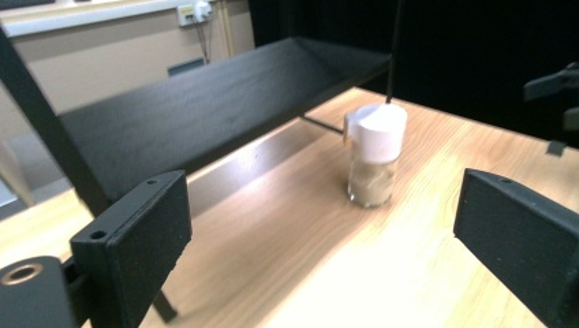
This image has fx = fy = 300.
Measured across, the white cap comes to 0.077 meters.
